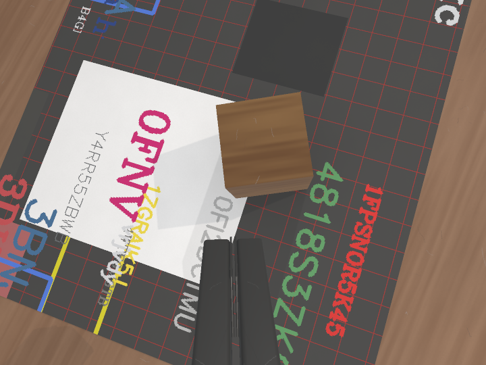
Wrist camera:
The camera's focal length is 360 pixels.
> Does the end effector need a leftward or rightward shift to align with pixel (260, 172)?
right
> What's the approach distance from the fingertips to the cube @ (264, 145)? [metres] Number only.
0.076
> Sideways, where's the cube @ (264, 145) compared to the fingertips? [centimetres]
right: 1.7
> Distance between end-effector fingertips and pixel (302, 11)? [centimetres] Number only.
19.2
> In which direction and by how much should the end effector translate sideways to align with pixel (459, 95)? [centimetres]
right: 14.1
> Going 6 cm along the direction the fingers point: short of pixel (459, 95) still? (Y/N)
Y
